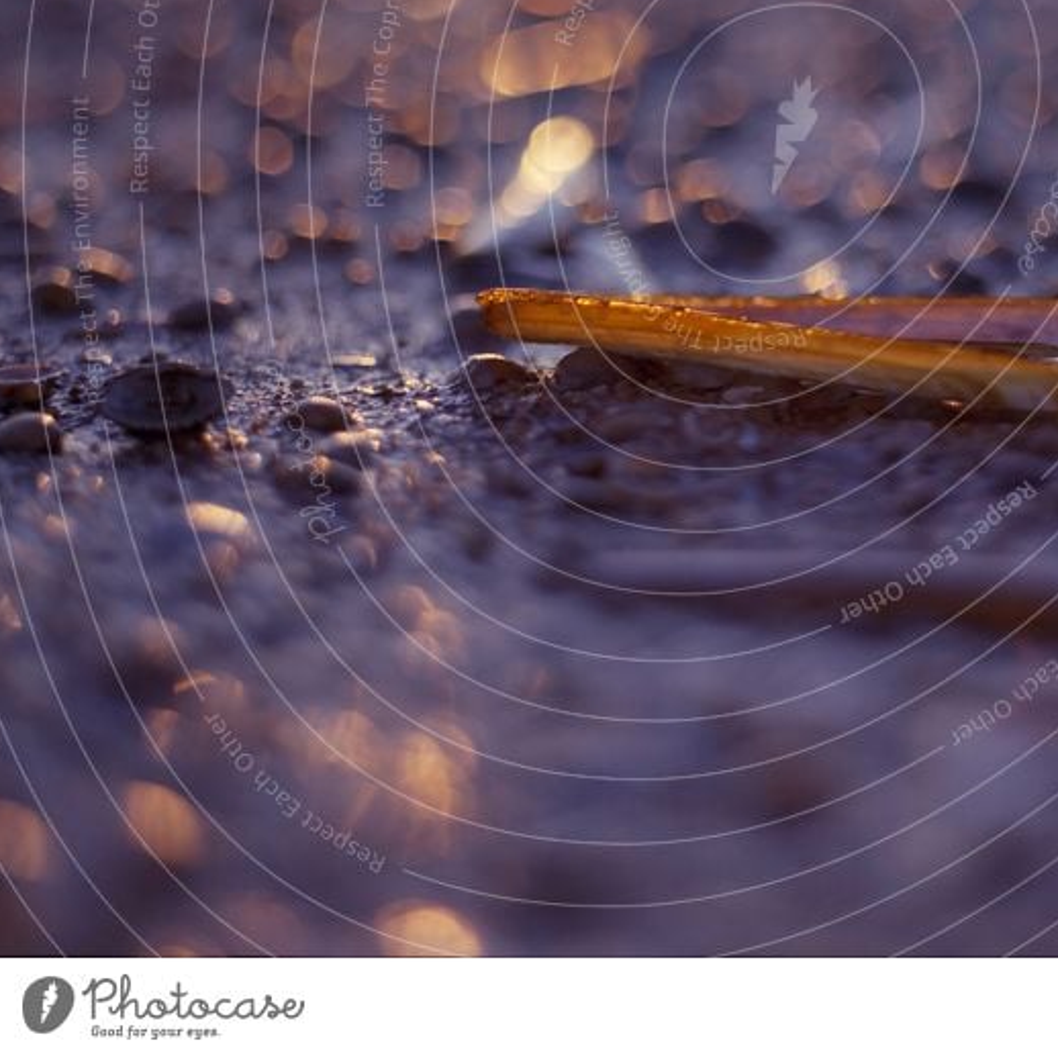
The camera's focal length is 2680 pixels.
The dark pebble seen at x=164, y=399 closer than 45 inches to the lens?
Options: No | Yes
Yes

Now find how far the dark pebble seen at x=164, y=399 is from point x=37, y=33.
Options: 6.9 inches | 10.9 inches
6.9 inches

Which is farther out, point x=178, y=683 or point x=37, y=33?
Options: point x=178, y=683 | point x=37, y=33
point x=37, y=33

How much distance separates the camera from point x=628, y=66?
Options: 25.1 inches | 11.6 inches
25.1 inches

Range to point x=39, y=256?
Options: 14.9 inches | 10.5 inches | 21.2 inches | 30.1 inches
21.2 inches

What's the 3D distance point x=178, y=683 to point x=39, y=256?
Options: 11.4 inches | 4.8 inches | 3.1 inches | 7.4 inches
4.8 inches

